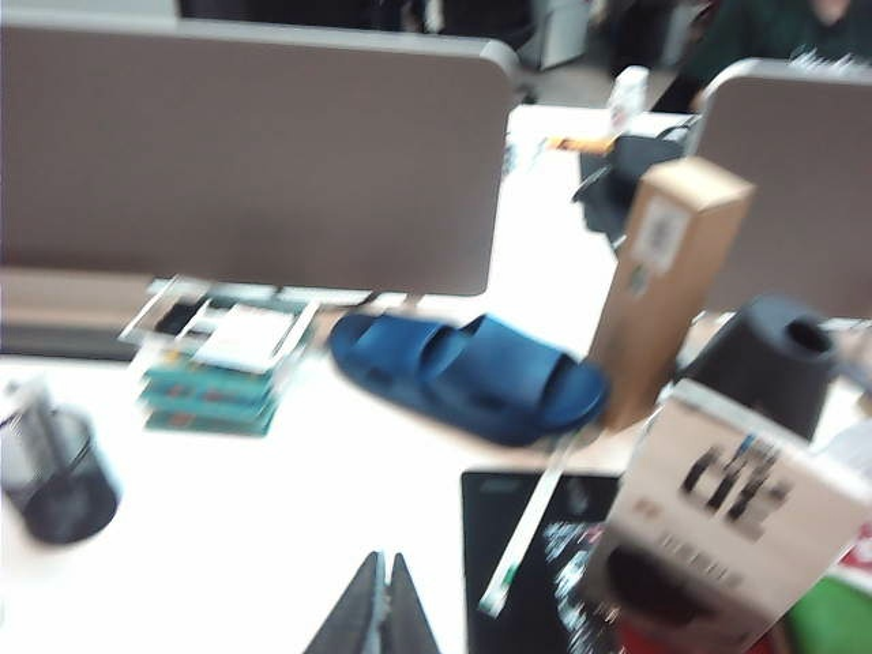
Prompt: Suppose you drive the end effector forward by 8.6 centimeters. Would you still come up short of the printed carton near (729, 526)? (Y/N)
Response: Y.

Prompt: Give the lateral move that would center the gripper on the printed carton near (729, 526).
Response: Right: 18.5 centimeters.

